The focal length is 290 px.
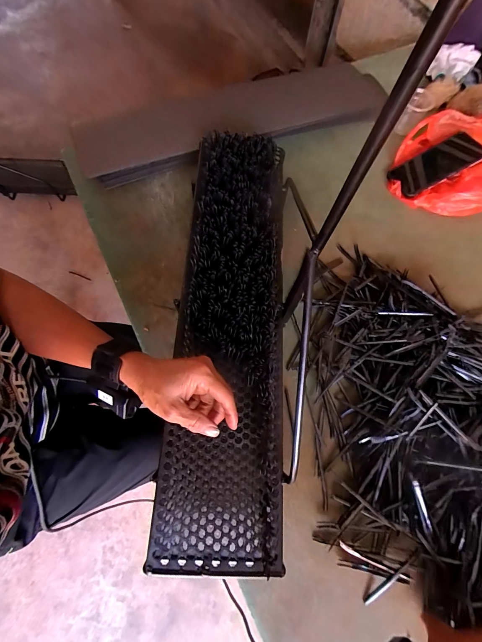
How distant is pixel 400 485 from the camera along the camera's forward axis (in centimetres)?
39.1

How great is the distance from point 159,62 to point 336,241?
1.416 m

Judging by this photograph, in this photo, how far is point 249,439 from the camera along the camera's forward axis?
35.0 centimetres

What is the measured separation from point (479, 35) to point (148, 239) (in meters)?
0.994

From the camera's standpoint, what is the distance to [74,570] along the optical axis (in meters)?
0.812

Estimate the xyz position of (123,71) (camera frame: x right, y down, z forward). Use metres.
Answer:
(-0.561, -1.195, 1.393)

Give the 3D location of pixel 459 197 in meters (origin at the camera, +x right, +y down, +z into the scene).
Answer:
(0.409, -0.232, 0.544)

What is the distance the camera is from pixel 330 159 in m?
0.614

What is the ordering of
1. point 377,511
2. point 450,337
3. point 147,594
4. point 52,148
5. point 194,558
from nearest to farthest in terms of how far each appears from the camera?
point 194,558, point 377,511, point 450,337, point 147,594, point 52,148

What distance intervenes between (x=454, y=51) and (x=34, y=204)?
1418mm

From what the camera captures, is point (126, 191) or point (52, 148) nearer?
point (126, 191)

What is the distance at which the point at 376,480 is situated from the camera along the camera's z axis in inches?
15.45

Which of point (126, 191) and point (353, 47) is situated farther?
point (353, 47)

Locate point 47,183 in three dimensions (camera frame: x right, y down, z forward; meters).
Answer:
(-0.725, -0.518, 1.091)

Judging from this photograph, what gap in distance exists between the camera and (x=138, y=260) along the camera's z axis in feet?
1.654

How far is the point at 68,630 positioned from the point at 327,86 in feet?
4.870

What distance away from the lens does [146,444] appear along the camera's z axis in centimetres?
46.2

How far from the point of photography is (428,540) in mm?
373

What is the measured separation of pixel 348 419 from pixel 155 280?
1.242ft

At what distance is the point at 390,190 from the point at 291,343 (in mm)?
392

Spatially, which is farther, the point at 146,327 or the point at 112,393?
the point at 146,327

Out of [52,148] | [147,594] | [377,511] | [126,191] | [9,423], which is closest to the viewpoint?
[9,423]

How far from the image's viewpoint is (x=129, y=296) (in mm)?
480
